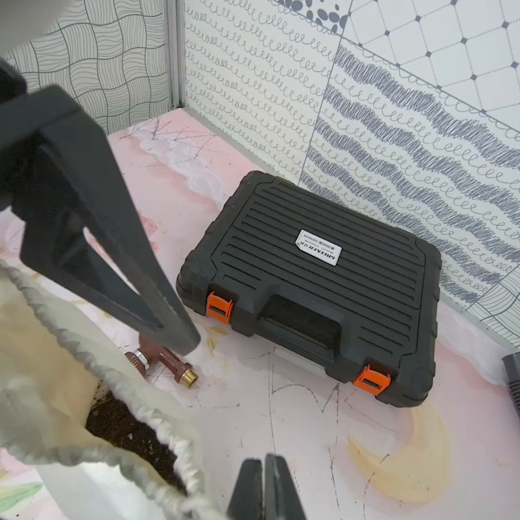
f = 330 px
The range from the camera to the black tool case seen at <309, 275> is 48.3 centimetres.
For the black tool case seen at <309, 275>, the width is 35.5 centimetres.
